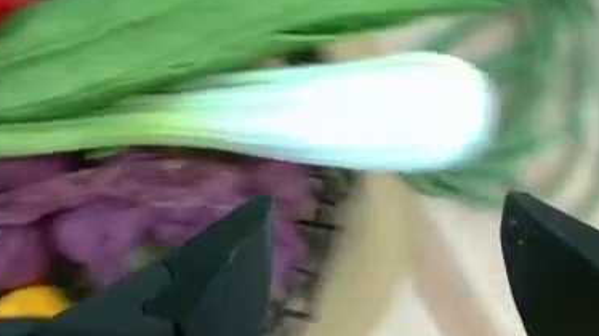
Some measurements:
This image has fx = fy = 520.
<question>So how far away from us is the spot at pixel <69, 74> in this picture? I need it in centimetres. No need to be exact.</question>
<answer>25 centimetres</answer>
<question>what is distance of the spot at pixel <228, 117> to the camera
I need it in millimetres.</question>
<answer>236 millimetres</answer>
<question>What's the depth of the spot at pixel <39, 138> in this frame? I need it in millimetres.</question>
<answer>267 millimetres</answer>
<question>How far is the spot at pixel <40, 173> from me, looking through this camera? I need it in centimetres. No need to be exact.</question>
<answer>28 centimetres</answer>
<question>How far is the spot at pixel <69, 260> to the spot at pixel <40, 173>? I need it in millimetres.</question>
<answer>48 millimetres</answer>
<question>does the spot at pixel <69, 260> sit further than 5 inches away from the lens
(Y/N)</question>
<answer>Y</answer>
